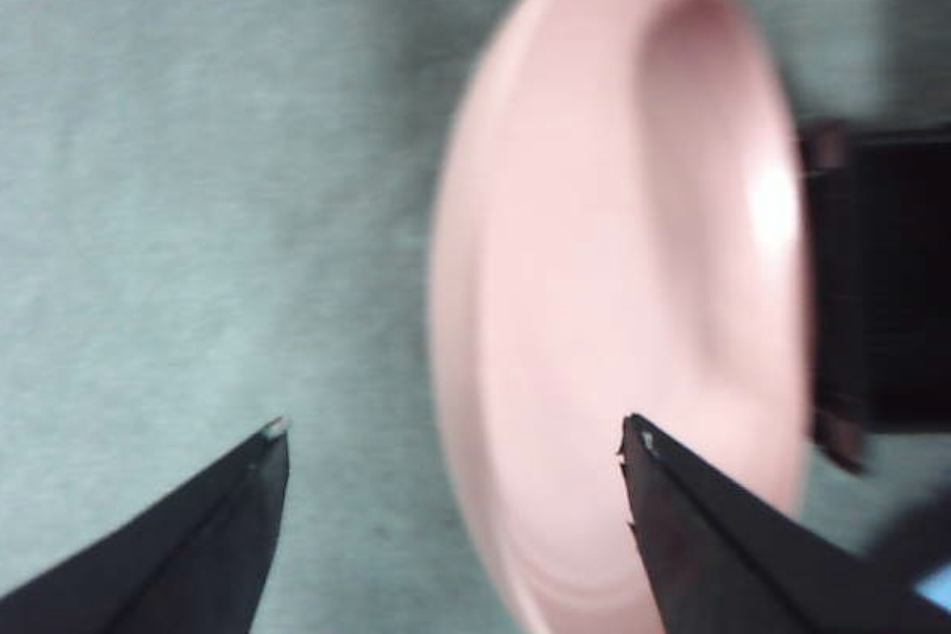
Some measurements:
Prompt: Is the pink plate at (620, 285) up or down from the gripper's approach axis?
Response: down

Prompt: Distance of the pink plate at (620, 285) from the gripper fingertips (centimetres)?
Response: 13.5 centimetres

